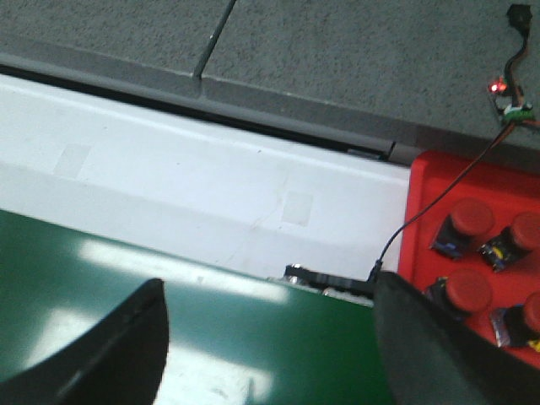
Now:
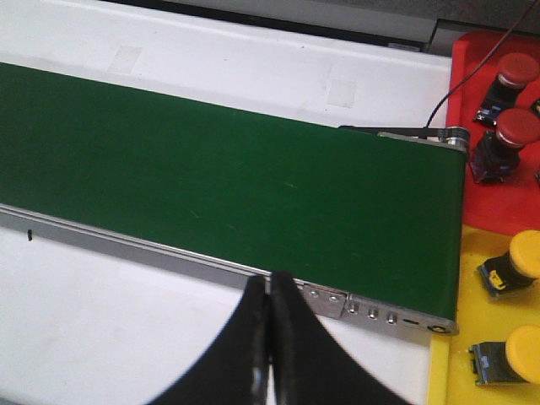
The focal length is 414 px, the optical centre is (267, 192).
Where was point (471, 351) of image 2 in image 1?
out of view
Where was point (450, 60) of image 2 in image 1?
[409, 175]
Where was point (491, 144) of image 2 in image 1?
[442, 297]
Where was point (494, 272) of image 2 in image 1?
out of view
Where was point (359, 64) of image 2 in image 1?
[317, 173]
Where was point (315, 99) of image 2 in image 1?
[269, 214]
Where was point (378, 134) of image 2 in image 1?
[324, 292]
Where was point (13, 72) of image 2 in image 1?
out of view
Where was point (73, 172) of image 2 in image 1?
out of view
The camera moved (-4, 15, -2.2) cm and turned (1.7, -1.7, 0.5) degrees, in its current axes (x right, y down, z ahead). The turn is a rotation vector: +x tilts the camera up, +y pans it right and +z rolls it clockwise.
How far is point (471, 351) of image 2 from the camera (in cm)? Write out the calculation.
In image 1: out of view, so can't triangulate
Estimated depth: about 34.3 cm
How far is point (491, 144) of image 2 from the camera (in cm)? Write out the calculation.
In image 1: (442, 297)
Lens distortion: small
Without the rotation = (442, 297) rotated by (-1.7, 1.7, -0.5) degrees = (459, 310)
Shift in y = 310 - 144 = 166 px
Pixels from centre = 310 - 192 = 118 px
Depth = (focal length * move down - pixels from centre * move ahead) / shift = (414 * 15 - 118 * (-2.2)) / 166 = (6210 - (-259.6)) / 166 = 6469.6 / 166 = 39.0 cm
